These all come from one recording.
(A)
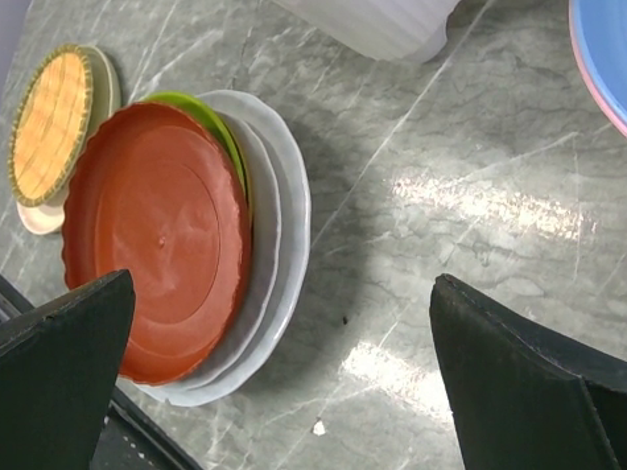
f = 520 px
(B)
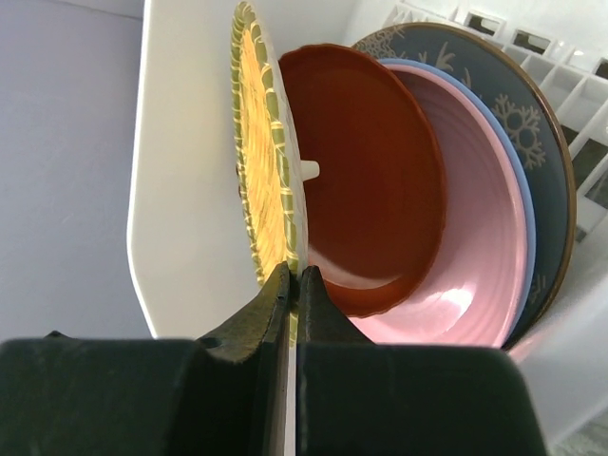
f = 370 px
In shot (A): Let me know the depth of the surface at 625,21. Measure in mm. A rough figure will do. 224 millimeters
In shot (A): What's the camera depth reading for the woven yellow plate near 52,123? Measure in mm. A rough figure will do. 546 millimeters
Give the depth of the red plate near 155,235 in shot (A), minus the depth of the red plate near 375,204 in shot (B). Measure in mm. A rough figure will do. 104 millimeters
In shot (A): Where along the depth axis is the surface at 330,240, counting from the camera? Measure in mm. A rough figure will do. 322 millimeters
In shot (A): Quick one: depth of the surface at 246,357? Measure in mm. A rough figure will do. 292 millimeters
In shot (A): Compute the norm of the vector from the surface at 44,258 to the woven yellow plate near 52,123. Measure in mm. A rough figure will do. 147 millimeters
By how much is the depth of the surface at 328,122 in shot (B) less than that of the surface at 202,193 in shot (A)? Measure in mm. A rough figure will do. 72 millimeters
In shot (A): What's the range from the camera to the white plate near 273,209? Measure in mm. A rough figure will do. 290 millimeters
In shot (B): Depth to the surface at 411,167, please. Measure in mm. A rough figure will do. 203 millimeters
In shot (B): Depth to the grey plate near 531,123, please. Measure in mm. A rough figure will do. 168 millimeters
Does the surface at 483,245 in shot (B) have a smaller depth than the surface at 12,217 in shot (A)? yes
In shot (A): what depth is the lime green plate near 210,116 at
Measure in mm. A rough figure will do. 306 millimeters
